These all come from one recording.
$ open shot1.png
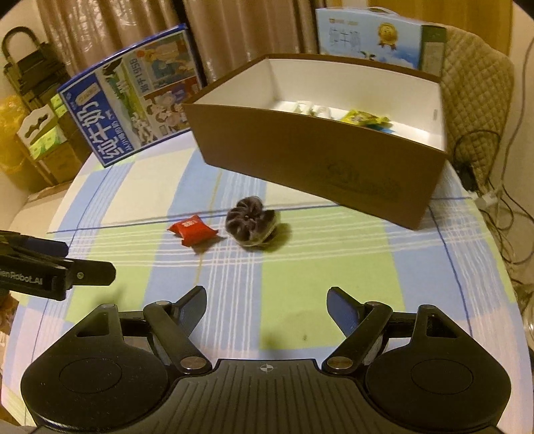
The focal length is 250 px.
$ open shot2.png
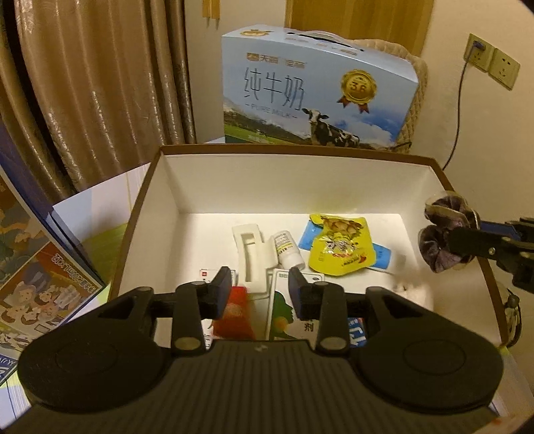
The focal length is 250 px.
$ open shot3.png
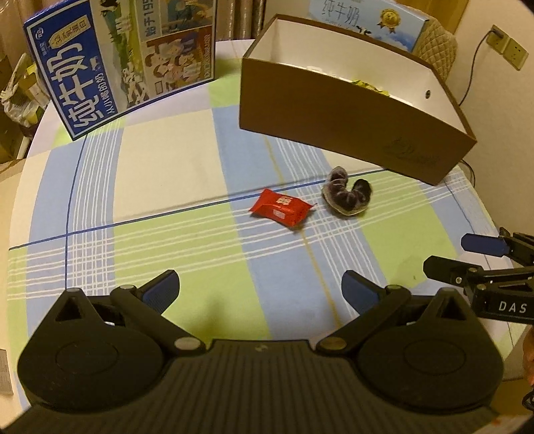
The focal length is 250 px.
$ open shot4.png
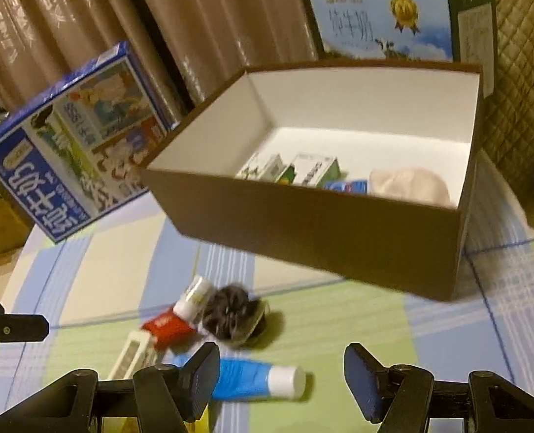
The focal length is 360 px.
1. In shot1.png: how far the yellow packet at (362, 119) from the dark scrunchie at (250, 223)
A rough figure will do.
274 millimetres
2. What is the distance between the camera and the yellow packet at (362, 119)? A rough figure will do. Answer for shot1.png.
370 millimetres
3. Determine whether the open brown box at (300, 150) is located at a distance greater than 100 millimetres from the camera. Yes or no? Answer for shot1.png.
Yes
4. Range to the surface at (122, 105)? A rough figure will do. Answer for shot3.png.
324 millimetres
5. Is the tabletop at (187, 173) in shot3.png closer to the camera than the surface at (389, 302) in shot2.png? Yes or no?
No
